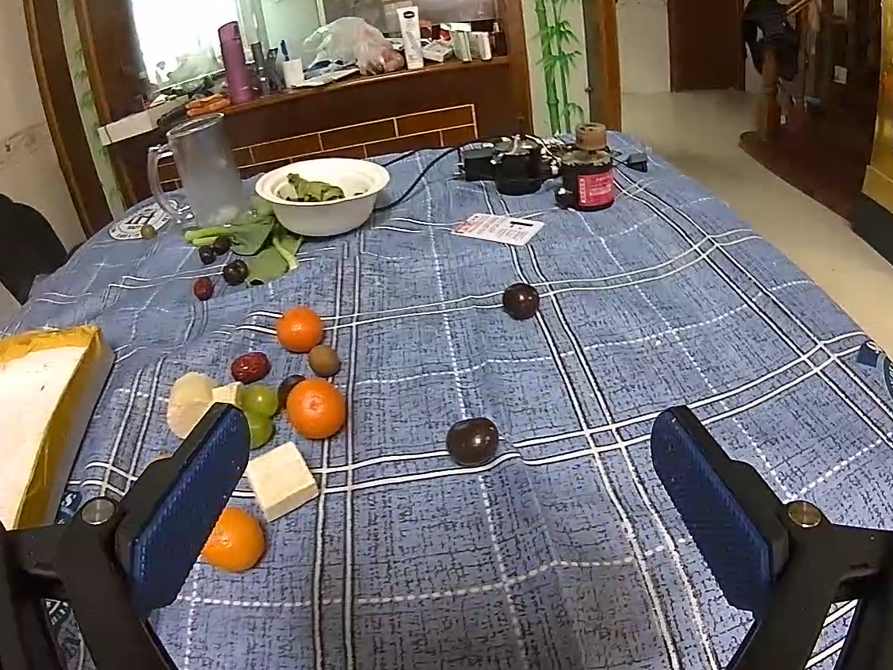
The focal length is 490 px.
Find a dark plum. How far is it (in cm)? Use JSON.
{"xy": [471, 439], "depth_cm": 24.3}
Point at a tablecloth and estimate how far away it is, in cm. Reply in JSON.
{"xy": [616, 512], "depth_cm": 20.6}
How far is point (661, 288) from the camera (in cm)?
36.8
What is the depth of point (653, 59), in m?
4.093
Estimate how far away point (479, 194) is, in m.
0.579
